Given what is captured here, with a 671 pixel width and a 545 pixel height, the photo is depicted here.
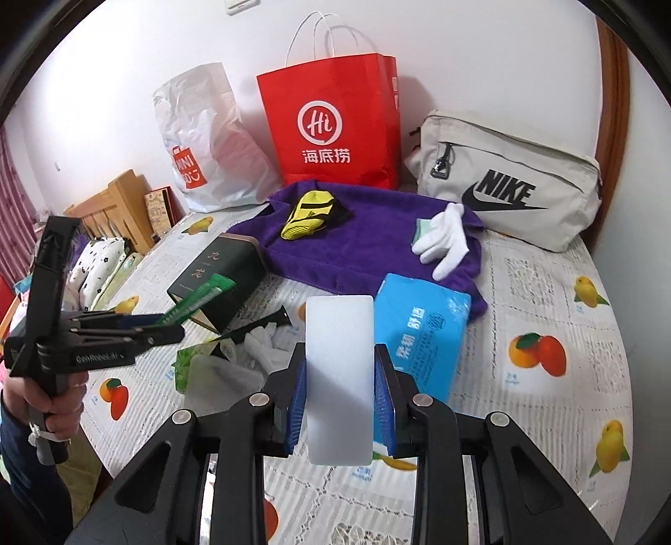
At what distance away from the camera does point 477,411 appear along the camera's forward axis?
0.196m

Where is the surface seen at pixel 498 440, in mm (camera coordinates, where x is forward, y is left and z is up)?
(53, -44, -43)

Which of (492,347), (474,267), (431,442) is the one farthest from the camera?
(474,267)

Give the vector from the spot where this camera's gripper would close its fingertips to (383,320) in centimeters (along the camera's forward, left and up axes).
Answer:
(8.7, -3.5, 0.6)

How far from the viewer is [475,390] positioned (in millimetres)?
211

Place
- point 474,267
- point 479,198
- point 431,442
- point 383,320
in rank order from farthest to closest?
point 479,198
point 474,267
point 383,320
point 431,442

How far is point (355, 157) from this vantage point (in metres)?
0.411

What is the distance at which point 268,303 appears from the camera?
32.4cm

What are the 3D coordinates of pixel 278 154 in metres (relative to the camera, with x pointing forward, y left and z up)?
(0.465, 0.126, 0.266)

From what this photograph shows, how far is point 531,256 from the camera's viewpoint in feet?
1.058

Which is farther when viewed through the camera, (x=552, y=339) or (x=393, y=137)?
(x=393, y=137)

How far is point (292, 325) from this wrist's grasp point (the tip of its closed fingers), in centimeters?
17.7

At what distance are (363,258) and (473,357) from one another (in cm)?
19.4

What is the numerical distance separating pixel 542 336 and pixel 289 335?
0.302m

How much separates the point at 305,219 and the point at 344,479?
0.349m

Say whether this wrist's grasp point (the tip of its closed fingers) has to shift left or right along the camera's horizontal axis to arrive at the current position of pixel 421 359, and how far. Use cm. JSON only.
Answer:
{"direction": "right", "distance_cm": 6.0}

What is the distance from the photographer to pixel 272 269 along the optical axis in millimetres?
353

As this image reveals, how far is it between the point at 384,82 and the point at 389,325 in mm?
374

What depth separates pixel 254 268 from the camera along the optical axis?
329 mm

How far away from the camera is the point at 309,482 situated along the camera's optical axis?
17.2 centimetres

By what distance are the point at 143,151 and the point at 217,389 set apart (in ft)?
3.121

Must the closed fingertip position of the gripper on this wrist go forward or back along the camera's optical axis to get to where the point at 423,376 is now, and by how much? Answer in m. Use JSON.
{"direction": "forward", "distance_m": 0.045}

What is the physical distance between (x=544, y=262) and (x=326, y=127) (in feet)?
1.395

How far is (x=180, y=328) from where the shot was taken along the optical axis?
202 mm

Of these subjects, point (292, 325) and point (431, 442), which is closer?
point (431, 442)

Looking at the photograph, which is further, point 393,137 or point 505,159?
point 393,137

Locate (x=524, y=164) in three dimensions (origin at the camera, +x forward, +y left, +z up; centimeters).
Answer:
(29.1, -28.2, 18.7)
